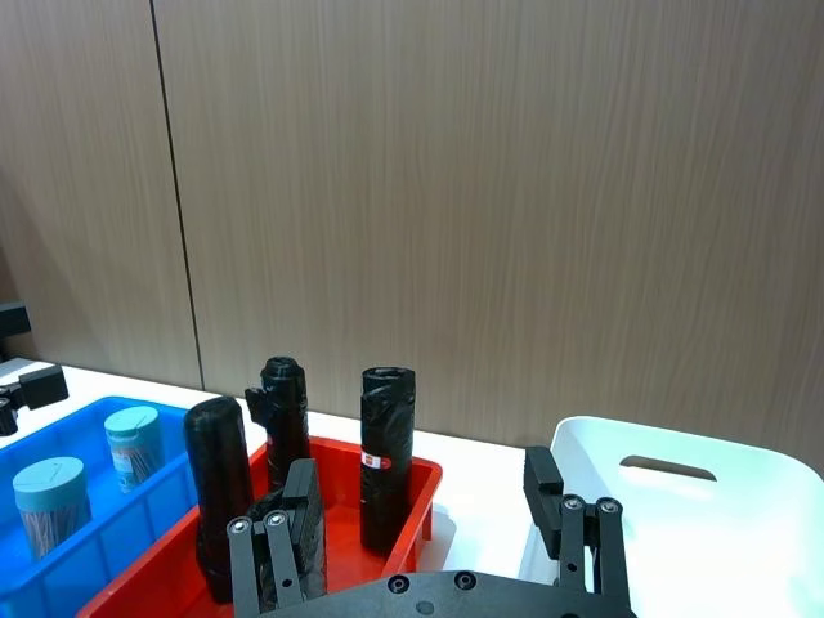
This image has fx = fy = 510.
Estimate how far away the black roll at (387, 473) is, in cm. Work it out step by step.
Physical size ≈ 16.6 cm
Opposite edges: (386, 553), (389, 367)
Apparent size = √((389 - 386)² + (553 - 367)²) = 186 px
Depth = focal length × physical size / apparent size = 510 × 16.6 / 186 = 45.5 cm
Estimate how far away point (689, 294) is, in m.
0.503
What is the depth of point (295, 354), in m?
0.683
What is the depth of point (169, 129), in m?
0.632
